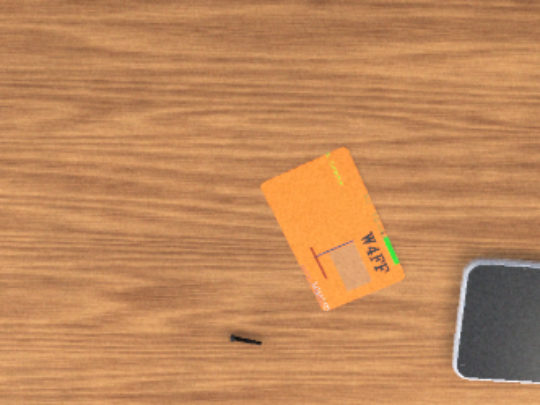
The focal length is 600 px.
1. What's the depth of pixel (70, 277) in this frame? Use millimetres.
376 mm from the camera.
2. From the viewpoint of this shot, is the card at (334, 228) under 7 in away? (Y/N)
N.
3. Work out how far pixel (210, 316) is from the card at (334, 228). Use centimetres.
9.4 cm or so.
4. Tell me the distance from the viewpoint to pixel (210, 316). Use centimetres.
Around 37.0 cm.
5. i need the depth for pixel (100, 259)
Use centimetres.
Somewhere near 37.1 cm.
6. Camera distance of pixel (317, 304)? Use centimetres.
35.8 cm.
